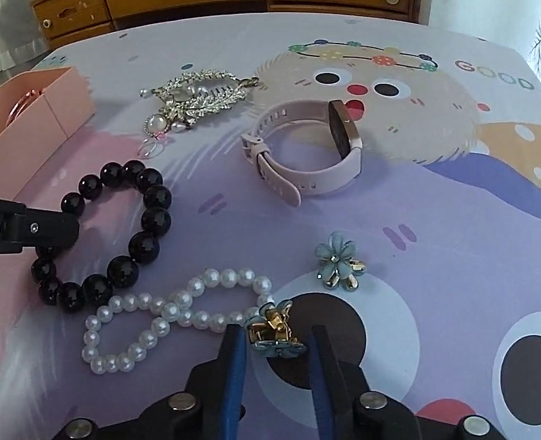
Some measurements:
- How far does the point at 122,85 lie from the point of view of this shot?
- It's 28.5 cm away.
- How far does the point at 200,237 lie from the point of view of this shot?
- It's 16.4 cm away.
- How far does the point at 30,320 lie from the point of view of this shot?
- It's 14.5 cm away.
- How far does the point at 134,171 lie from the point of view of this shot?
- It's 18.6 cm away.
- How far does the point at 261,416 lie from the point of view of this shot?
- It's 11.1 cm away.
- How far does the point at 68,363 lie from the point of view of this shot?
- It's 12.9 cm away.
